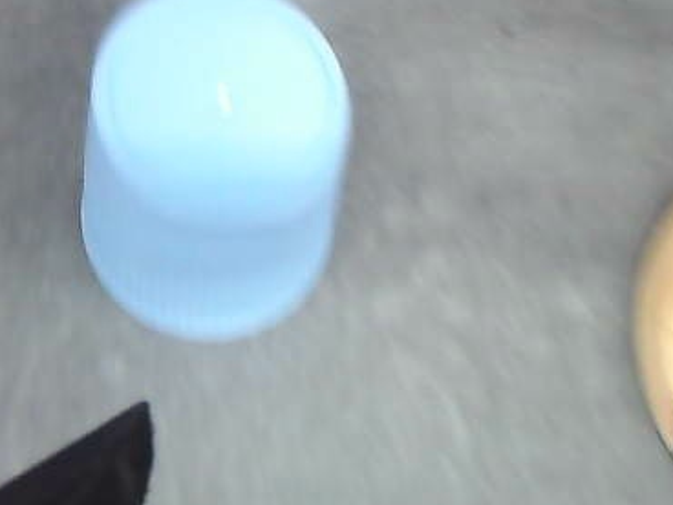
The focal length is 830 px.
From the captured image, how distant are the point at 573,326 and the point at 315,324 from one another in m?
0.100

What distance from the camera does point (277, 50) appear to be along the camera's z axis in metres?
0.195

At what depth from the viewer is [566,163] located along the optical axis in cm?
32.7

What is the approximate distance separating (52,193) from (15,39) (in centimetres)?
5.7

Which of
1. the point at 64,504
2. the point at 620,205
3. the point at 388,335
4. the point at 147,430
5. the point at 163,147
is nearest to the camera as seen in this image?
the point at 64,504

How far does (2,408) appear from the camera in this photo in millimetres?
278

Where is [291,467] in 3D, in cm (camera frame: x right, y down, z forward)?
(-1.5, 7.3, 28.8)

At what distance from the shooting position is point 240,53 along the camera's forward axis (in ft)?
0.631

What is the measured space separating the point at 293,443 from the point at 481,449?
0.223ft

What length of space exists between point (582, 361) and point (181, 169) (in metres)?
0.186

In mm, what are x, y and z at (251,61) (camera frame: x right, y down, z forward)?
(-19, -44, 192)

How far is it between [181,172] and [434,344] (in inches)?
5.58

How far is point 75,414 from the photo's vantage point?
281mm

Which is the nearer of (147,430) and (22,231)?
(147,430)

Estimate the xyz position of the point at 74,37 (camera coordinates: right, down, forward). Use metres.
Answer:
(-0.093, -0.077, 0.305)

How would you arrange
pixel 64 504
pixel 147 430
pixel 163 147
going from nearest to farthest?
pixel 64 504 → pixel 147 430 → pixel 163 147

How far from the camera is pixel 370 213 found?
0.311 m

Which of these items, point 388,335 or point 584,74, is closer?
point 388,335

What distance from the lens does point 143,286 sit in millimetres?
265

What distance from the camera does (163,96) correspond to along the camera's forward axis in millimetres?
189

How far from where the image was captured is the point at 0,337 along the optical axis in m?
0.283

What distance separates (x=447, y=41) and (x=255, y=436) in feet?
0.554

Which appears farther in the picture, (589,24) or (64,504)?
(589,24)
